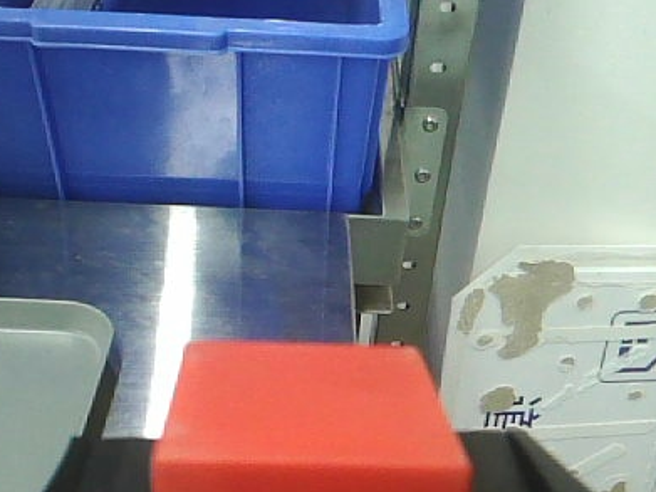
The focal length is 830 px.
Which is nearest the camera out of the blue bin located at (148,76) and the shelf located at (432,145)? the blue bin
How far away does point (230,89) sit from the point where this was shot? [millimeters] approx. 556 millimeters
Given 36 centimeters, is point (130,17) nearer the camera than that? no
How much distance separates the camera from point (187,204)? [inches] approx. 24.5 inches
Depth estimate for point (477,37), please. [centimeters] approx. 84.8 centimeters
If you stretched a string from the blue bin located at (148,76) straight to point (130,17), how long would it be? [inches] approx. 1.5 inches
